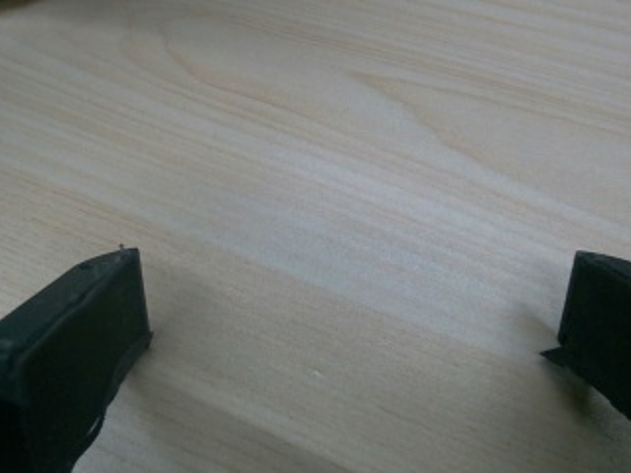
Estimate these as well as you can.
Query: Under 6.6 centimeters from the camera, the surface at x=448, y=121?
(A) No
(B) Yes
Result: A
Query: Quick one: depth of the surface at x=342, y=294?
(A) 10.1 centimeters
(B) 21.4 centimeters
(C) 45.3 centimeters
(D) 4.8 centimeters
Result: A
Query: Let me know the depth of the surface at x=229, y=308.
(A) 9.9 centimeters
(B) 20.1 centimeters
(C) 2.4 centimeters
(D) 4.9 centimeters
Result: A
Query: Is it more than 30 centimeters from the camera to the surface at x=44, y=125?
(A) Yes
(B) No
Result: B
Query: How far back from the lens is the surface at x=255, y=428?
(A) 8.8 centimeters
(B) 12.4 centimeters
(C) 17.4 centimeters
(D) 6.2 centimeters
Result: A
Query: What's the distance to the surface at x=527, y=127 from the camera position?
(A) 12.3 centimeters
(B) 21.0 centimeters
(C) 7.2 centimeters
Result: A
